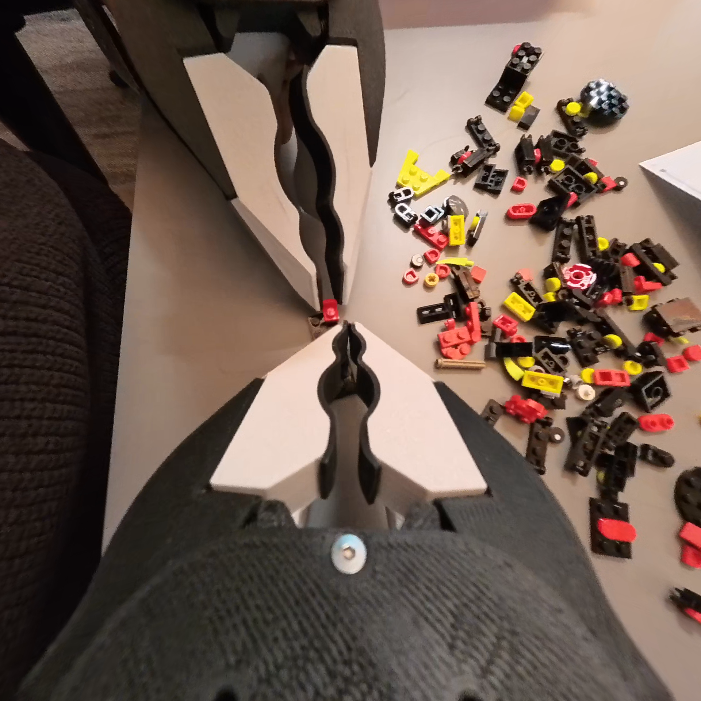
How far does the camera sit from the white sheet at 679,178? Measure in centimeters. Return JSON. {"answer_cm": 17.6}
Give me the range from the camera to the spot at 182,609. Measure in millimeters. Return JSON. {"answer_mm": 43}
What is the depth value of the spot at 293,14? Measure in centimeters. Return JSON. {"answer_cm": 10.2}
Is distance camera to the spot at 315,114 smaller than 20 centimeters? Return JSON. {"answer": true}
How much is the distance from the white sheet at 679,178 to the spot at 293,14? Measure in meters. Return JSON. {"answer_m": 0.229}
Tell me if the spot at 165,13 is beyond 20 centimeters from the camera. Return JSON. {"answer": false}
